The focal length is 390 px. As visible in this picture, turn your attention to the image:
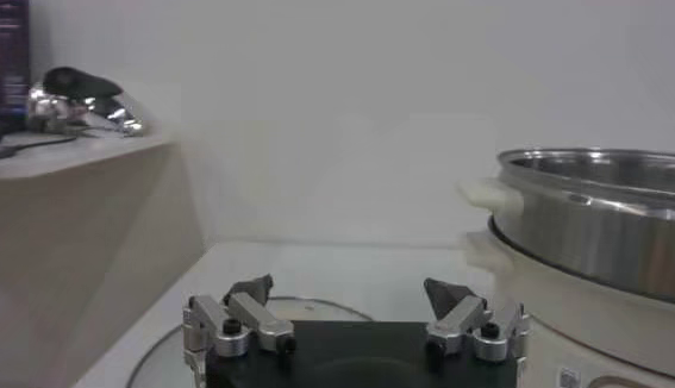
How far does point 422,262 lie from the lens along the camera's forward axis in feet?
2.436

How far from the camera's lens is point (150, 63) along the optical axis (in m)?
0.713

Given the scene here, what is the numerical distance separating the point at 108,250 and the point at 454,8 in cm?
80.2

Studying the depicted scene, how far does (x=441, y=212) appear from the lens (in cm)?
73.0

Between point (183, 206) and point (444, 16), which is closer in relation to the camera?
point (444, 16)

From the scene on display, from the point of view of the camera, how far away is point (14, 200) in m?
0.787

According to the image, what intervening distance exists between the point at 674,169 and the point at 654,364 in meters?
0.294

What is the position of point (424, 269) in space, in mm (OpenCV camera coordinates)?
(157, 137, 715)

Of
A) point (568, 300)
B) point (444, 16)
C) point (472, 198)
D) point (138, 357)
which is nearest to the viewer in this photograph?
point (568, 300)

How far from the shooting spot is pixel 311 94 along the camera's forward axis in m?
0.704

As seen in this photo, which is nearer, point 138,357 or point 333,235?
point 138,357

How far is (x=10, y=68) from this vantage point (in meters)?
0.698

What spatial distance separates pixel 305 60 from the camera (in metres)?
0.693

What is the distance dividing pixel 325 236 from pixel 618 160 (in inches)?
18.72

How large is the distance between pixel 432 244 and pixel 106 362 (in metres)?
0.558

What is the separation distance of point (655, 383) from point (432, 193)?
0.477 m

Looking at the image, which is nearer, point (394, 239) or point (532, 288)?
point (532, 288)

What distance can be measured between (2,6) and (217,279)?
2.038ft

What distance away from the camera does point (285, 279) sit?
0.673 m

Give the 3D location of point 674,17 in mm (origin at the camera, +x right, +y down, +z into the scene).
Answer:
(557, -292, 650)

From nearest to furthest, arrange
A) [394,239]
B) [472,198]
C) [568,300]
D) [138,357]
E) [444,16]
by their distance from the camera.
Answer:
[568,300], [472,198], [138,357], [444,16], [394,239]

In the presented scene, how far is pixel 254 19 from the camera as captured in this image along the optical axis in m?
0.685

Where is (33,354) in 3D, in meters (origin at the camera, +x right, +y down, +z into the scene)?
(-0.677, 0.356, 0.860)
